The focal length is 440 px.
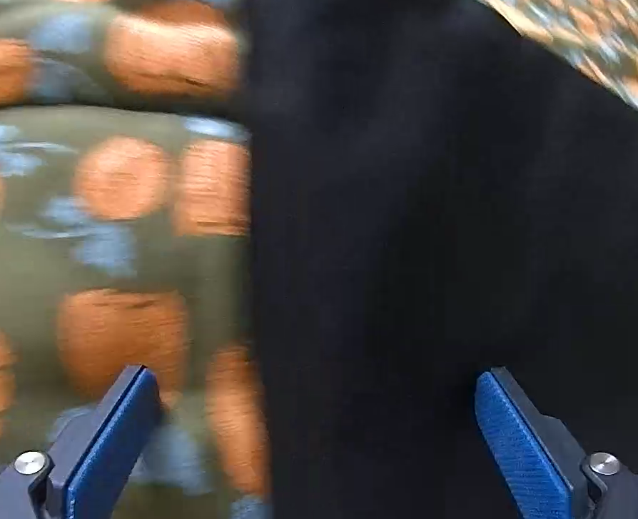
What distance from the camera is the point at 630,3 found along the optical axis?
41.2 cm

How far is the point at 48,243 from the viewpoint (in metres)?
0.109

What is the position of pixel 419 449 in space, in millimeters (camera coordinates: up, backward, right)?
(-55, -118, 29)

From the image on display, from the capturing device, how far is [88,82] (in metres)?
0.130

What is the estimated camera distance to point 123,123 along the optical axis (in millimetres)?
132

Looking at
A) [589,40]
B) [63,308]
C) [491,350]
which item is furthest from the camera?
[589,40]

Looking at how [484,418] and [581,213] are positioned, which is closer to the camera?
[484,418]

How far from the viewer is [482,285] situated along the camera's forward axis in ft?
0.427

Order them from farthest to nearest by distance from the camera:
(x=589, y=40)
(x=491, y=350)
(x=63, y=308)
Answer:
1. (x=589, y=40)
2. (x=491, y=350)
3. (x=63, y=308)

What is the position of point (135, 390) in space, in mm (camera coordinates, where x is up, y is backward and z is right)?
(-31, -96, -44)

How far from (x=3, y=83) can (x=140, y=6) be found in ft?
0.203

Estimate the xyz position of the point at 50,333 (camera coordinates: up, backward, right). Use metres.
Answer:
(-0.020, -0.103, -0.073)

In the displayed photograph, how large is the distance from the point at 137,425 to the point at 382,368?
6.6 centimetres

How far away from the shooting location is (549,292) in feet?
0.452

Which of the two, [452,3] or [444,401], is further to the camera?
[452,3]

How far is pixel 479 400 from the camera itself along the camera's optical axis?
0.118 metres

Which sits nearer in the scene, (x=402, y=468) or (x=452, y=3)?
(x=402, y=468)

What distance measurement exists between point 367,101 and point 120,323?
0.097 meters

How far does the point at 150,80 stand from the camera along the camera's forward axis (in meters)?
0.140

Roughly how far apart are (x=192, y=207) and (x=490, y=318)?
98 mm

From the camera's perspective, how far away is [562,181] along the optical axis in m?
0.145

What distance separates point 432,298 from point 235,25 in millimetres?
128

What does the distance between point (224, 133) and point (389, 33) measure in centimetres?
6.6
